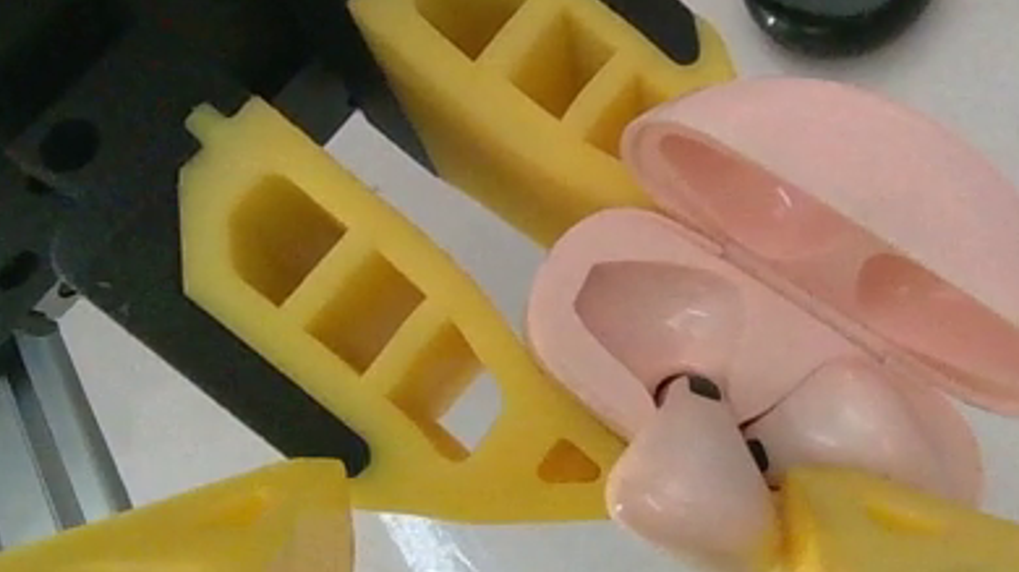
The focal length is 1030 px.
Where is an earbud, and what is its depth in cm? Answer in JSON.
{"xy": [685, 489], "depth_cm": 8.6}
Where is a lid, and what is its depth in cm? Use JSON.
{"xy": [829, 189], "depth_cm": 9.1}
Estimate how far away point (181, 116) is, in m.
0.106
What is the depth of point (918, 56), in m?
0.253
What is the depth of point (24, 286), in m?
0.124
